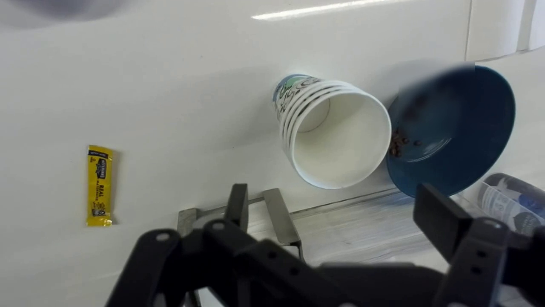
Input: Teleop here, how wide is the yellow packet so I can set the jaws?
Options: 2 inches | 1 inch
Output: 1 inch
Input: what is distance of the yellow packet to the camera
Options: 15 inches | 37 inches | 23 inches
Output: 15 inches
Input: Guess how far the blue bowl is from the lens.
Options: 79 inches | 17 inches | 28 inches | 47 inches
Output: 17 inches
